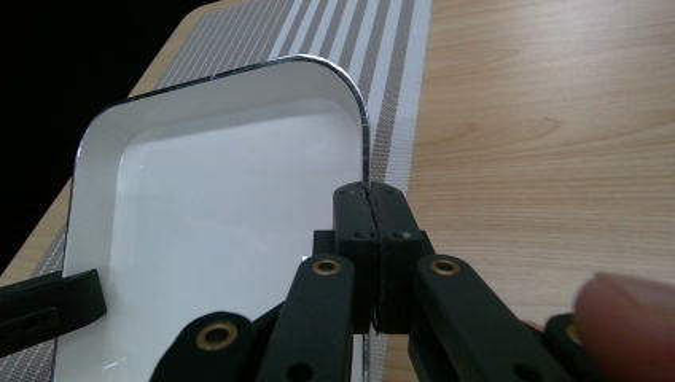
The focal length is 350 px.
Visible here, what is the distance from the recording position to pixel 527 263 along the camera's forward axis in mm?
155

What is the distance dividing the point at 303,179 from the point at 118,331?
120 millimetres

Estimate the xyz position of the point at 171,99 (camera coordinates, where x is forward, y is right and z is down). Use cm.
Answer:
(15.9, -7.6, -4.2)

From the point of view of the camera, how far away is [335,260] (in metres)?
0.07

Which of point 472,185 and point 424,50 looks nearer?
point 472,185

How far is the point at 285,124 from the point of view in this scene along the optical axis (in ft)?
0.49

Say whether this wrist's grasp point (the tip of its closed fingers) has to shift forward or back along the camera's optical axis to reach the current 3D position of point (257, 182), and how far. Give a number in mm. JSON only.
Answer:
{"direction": "forward", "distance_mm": 36}

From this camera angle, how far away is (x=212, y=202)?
0.521 ft

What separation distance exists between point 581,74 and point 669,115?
4.7 cm

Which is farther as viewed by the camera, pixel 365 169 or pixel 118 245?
pixel 118 245

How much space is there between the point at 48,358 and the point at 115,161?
0.16 metres

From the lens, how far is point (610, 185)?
0.523 feet

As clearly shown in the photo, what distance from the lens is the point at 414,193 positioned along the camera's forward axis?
0.19m

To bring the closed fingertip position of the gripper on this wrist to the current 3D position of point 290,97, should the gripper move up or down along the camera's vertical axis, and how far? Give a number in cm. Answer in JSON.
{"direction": "up", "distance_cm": 4.5}

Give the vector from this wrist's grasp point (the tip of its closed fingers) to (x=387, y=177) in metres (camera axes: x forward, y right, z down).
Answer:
(0.095, 0.021, -0.014)

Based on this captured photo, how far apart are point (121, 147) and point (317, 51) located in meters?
0.19

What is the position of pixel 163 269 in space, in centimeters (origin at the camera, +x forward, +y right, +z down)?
(16.2, -8.2, 3.7)

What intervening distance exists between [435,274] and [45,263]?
34.7 centimetres

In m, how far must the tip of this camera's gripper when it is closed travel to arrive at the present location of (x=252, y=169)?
0.06

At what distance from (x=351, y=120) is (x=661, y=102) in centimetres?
16.2

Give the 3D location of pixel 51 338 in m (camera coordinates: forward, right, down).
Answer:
(0.149, -0.124, 0.064)

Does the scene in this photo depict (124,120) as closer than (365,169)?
No

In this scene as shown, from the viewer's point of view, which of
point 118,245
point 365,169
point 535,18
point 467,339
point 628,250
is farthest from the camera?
point 535,18

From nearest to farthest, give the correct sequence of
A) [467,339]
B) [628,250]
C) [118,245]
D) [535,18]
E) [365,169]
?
[467,339], [365,169], [628,250], [118,245], [535,18]

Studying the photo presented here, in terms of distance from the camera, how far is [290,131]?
0.15 m

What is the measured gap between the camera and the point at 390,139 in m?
0.22

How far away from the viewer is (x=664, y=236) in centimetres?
14.2
